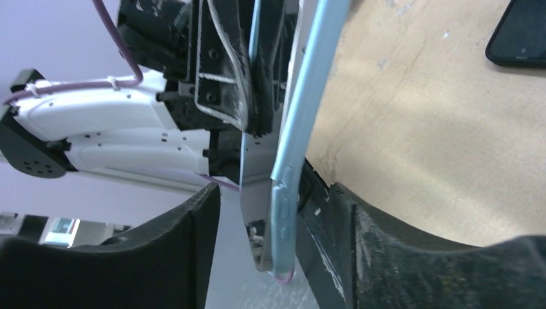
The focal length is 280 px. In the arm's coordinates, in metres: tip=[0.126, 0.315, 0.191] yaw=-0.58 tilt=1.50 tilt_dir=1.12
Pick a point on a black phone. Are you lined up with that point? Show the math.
Black phone: at (516, 45)
Spot straight below the gripper: (472, 232)
Offset right in the image: about 0.087 m
Offset up in the image: about 0.124 m
Image right, in the arm's axes = (cos(yaw), sin(yaw)) = (cos(-0.58), sin(-0.58)) = (0.836, -0.548)
Image up, in the arm's axes = (-sin(yaw), cos(yaw)) = (0.548, 0.836)
Move = offset right * image right + offset up * image up = 0.087 * (0.836, -0.548) + 0.124 * (0.548, 0.836) = (0.141, 0.056) m
New position = tip + move = (0.126, 0.315) + (0.141, 0.056) = (0.267, 0.371) m
Length of the move = sqrt(0.141^2 + 0.056^2) = 0.152 m
Lined up (within 0.02 m)? 0.152 >= 0.02, so no
